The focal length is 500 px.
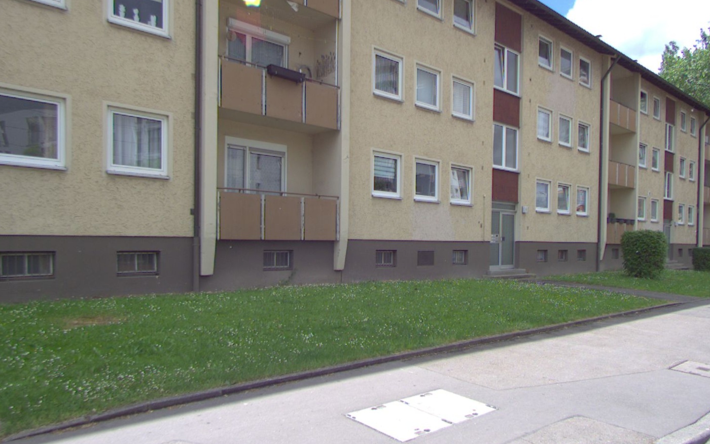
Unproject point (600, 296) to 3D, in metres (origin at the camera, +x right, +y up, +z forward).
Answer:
(6.01, -1.76, 12.55)

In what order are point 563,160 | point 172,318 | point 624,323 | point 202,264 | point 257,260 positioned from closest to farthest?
1. point 172,318
2. point 624,323
3. point 202,264
4. point 257,260
5. point 563,160

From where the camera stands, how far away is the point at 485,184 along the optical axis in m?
17.6

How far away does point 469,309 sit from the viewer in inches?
353

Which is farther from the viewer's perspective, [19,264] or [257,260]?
[257,260]

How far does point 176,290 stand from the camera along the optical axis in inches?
401

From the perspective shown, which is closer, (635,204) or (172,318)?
(172,318)

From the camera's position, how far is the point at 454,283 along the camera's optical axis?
13.0 m

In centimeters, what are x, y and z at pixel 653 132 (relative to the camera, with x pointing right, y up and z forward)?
(1609, 462, 2813)

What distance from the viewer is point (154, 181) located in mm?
9985

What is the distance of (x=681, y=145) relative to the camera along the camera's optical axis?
102 ft

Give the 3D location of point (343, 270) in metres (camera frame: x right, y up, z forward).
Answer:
(-0.33, -1.24, 13.29)

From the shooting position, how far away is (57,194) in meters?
8.84

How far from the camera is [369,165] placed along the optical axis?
13.9 metres

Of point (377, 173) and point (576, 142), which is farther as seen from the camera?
point (576, 142)

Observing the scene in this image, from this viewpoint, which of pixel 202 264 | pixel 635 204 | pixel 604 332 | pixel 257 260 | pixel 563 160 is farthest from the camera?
pixel 635 204

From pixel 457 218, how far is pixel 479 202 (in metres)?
1.28

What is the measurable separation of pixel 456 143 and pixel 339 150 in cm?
506

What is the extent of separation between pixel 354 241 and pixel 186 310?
22.1ft

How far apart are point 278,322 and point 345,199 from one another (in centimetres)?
648

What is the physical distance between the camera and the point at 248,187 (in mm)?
11210

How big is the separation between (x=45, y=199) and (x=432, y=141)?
423 inches

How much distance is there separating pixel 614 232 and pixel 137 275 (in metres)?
22.1
